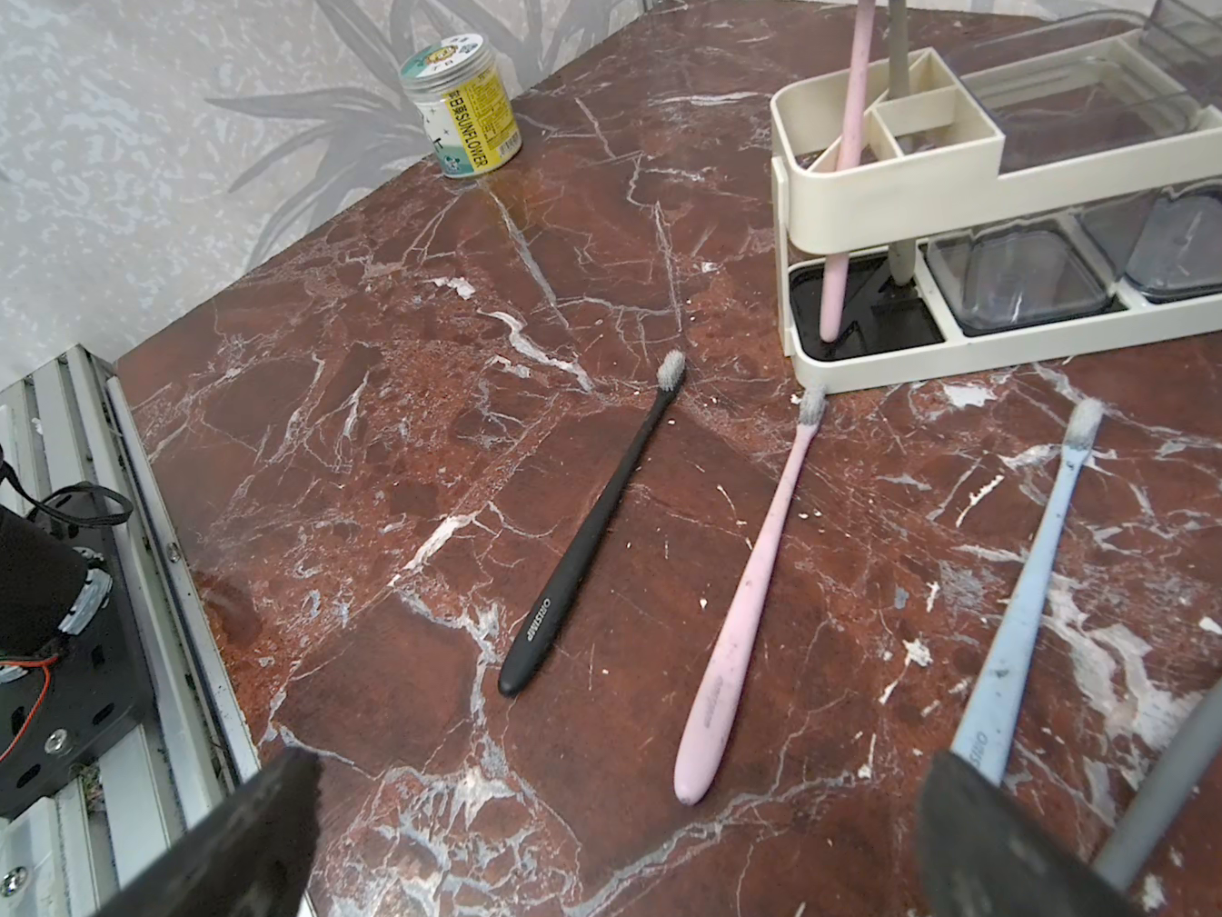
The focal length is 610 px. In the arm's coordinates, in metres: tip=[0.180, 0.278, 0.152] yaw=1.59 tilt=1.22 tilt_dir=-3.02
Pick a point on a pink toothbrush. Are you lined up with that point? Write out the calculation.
Pink toothbrush: pixel (726, 673)
Spot straight below the gripper: (731, 910)
Offset right in the image ≈ 0.007 m
Offset up in the image ≈ 0.068 m
Image right, in the arm's axes = (cos(yaw), sin(yaw)) = (cos(1.59), sin(1.59)) = (-0.019, 1.000)
Image up, in the arm's axes = (-sin(yaw), cos(yaw)) = (-1.000, -0.019)
Move = offset right · image right + offset up · image up = 0.007 · (-0.019, 1.000) + 0.068 · (-1.000, -0.019) = (-0.068, 0.006) m
New position = tip + move = (0.180, 0.278) + (-0.068, 0.006) = (0.112, 0.284) m
Distance to move = √((-0.068)² + 0.006²) = 0.068 m
Lined up (within 0.02 m)? 0.068 ≥ 0.02, so no
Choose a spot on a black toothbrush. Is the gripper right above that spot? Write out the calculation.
Black toothbrush: pixel (544, 620)
Spot straight below the gripper: (731, 910)
Offset right in the image ≈ -0.067 m
Offset up in the image ≈ 0.095 m
Image right, in the arm's axes = (cos(yaw), sin(yaw)) = (cos(1.59), sin(1.59)) = (-0.019, 1.000)
Image up, in the arm's axes = (-sin(yaw), cos(yaw)) = (-1.000, -0.019)
Move = offset right · image right + offset up · image up = -0.067 · (-0.019, 1.000) + 0.095 · (-1.000, -0.019) = (-0.094, -0.069) m
New position = tip + move = (0.180, 0.278) + (-0.094, -0.069) = (0.086, 0.209) m
Distance to move = √((-0.094)² + (-0.069)²) = 0.117 m
Lined up (within 0.02 m)? 0.117 ≥ 0.02, so no
